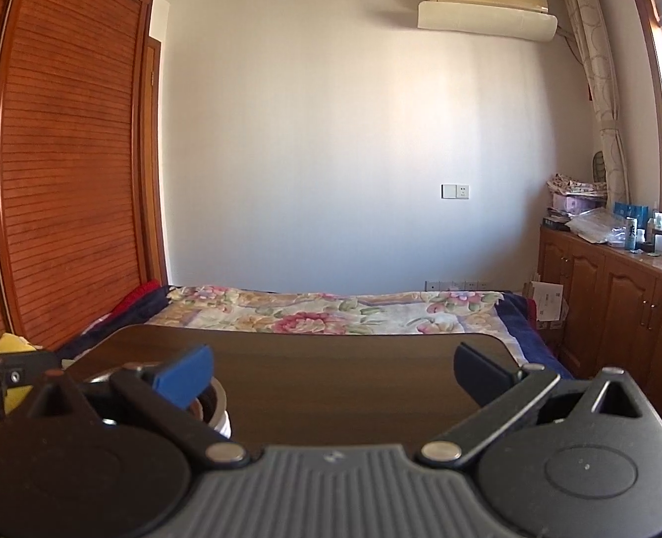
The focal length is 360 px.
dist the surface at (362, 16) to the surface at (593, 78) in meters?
around 1.42 m
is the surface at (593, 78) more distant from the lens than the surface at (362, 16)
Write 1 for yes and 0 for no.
0
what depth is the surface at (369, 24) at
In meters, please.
around 1.88 m
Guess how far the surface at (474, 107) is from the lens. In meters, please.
around 1.90 m
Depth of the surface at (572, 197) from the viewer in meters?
around 1.67 m
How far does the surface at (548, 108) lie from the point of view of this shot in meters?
around 1.81 m
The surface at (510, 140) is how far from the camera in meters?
around 1.91 m
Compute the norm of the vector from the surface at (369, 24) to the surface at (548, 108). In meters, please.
around 1.22 m
